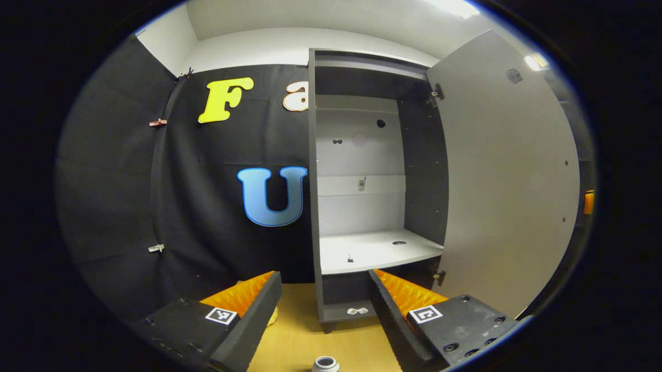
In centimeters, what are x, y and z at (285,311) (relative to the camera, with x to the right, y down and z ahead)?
(-16.0, 52.8, 50.3)

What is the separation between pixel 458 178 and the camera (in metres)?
0.361

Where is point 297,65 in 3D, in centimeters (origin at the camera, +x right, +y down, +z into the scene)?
(-18.5, -80.7, 83.4)

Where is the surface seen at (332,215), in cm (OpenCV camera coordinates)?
(0.6, 11.6, 61.5)

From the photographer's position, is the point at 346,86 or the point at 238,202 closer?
the point at 346,86

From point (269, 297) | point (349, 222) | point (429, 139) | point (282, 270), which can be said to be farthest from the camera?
point (282, 270)

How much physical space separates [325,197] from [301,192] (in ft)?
0.635

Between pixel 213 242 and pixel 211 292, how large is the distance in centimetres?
36.7

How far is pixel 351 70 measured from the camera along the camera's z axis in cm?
39.8

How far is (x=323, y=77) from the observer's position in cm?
43.8

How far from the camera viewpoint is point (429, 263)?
1.442 feet

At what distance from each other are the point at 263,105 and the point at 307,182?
0.486 metres

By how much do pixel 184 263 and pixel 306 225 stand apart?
68.7 cm

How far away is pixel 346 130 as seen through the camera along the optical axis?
24.90 inches

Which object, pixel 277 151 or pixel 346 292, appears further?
pixel 277 151

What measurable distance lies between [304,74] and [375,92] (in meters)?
0.526

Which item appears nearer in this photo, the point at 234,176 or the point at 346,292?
the point at 346,292

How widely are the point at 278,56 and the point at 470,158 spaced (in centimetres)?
116.3

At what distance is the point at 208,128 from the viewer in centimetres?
67.3

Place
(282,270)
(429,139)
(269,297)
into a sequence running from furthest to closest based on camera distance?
(282,270) > (429,139) > (269,297)

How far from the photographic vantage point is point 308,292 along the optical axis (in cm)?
65.9

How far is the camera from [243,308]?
0.261 feet

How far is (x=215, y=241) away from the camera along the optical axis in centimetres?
67.1
